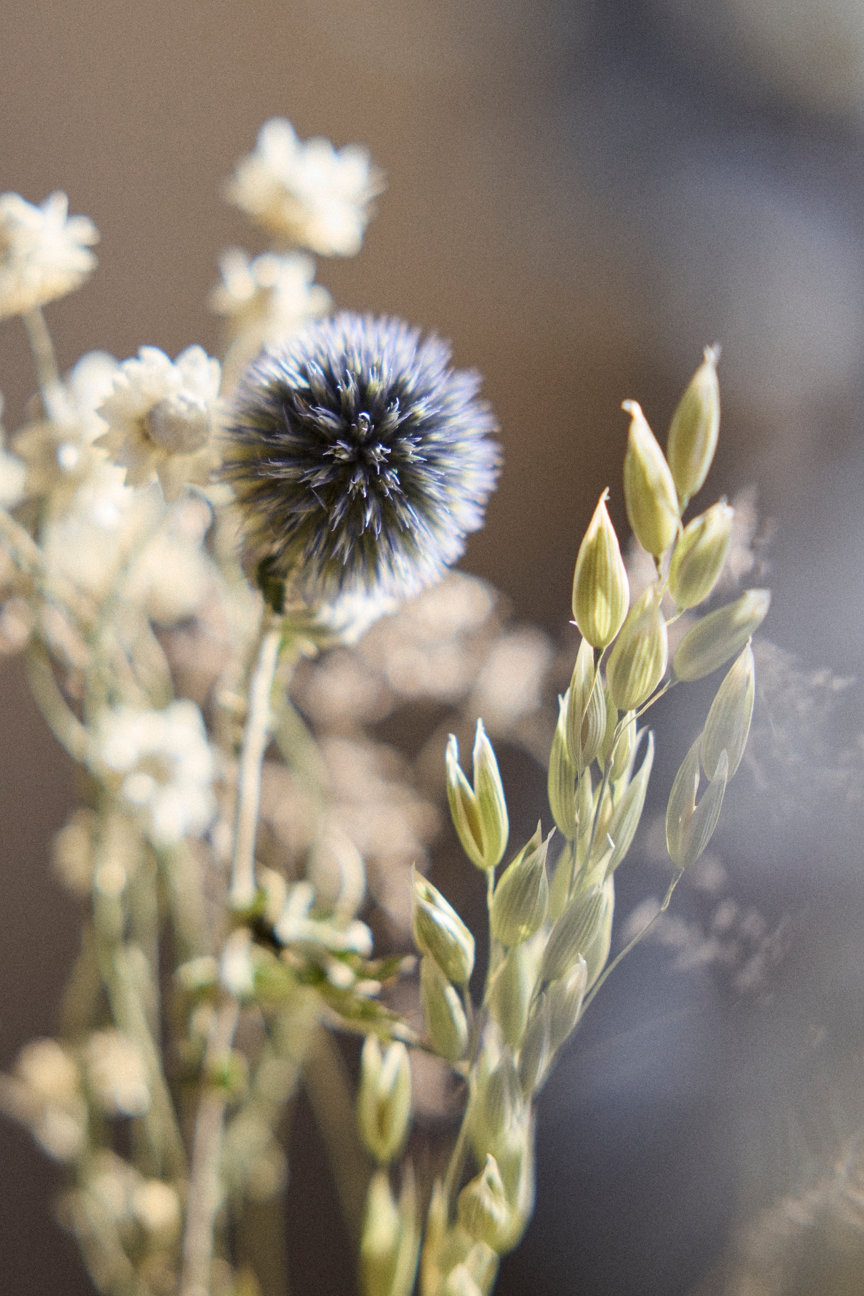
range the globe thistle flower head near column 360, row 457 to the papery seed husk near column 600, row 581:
4 centimeters
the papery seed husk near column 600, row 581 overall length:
2 centimeters
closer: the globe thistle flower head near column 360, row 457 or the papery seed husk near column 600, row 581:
the papery seed husk
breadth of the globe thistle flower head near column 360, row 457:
4 centimeters
